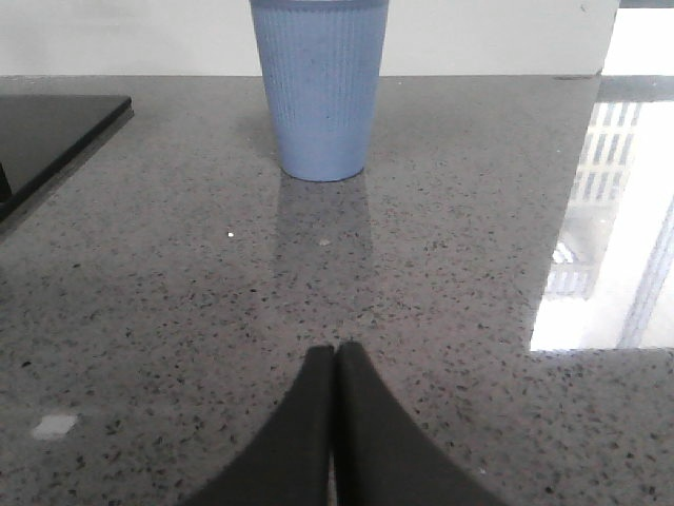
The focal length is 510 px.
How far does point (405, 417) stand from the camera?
0.083 m

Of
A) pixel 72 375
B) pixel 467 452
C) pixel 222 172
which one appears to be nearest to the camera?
pixel 467 452

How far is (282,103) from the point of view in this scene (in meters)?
0.299

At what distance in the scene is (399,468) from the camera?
0.226 ft

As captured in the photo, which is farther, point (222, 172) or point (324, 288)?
point (222, 172)

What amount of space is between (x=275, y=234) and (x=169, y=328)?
0.268 ft

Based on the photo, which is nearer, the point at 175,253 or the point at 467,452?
the point at 467,452

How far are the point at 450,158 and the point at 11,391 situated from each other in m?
0.286

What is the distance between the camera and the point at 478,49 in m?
0.540

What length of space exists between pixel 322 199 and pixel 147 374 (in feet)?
0.494

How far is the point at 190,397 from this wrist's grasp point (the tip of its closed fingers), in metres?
0.084

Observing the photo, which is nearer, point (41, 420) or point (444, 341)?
point (41, 420)

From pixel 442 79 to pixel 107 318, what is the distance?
43.0cm

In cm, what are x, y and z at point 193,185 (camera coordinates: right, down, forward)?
(-9.2, -3.6, 32.2)

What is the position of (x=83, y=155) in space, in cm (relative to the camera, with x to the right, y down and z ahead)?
(-18.0, -6.0, 36.3)

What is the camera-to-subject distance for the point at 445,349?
0.200 meters

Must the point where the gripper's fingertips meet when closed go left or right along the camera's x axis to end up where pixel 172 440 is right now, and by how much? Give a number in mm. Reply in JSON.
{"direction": "left", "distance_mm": 54}

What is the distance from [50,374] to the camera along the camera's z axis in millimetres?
187

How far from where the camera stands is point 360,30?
27.0 centimetres

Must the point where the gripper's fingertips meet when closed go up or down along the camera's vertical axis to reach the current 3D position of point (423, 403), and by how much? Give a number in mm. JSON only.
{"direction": "down", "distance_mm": 23}

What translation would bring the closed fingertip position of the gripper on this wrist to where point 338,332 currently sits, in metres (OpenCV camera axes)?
(-0.002, 0.005, 0.090)

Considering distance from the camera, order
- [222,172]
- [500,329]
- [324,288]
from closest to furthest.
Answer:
[500,329]
[324,288]
[222,172]

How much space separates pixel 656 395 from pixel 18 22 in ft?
2.036

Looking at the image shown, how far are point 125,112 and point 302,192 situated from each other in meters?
0.218

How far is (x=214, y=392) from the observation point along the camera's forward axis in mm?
180

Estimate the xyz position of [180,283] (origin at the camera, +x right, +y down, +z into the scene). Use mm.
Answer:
(-73, 19, 235)

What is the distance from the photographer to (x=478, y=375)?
0.189 metres
